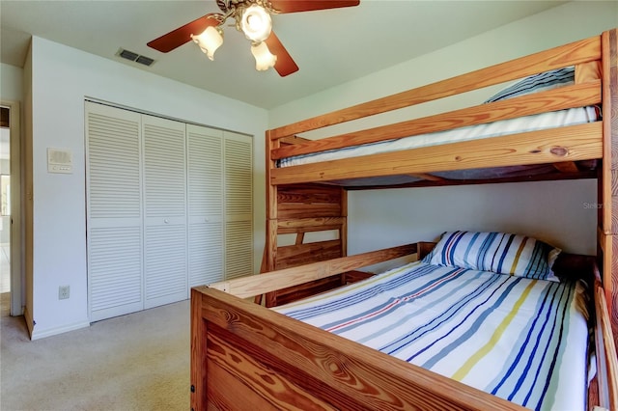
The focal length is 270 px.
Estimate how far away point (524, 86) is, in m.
1.062
